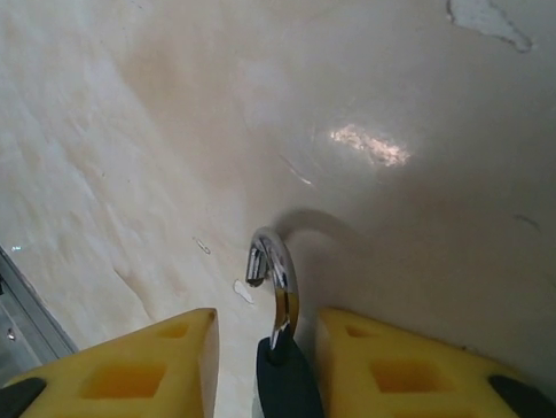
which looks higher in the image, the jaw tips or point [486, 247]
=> point [486, 247]
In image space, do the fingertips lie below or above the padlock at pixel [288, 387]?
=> above
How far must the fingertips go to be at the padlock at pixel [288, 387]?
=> approx. 0.8 inches
